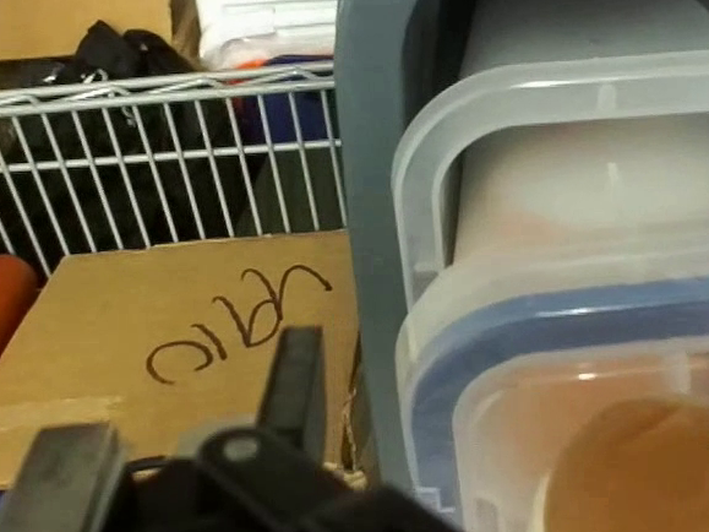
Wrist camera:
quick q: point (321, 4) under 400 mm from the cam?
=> No
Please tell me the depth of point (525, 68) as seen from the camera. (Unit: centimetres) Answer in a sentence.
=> Point (525, 68) lies at roughly 24.0 cm from the camera.
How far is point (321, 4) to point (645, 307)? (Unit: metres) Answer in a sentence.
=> The direct distance between point (321, 4) and point (645, 307) works out to 0.794 m.
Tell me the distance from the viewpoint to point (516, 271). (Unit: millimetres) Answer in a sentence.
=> From the viewpoint of this photo, point (516, 271) is 208 mm away.
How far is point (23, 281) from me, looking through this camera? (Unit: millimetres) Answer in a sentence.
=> The depth of point (23, 281) is 630 mm.
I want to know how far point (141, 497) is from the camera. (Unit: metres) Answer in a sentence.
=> Relative to the camera, point (141, 497) sits at a depth of 0.114 m.
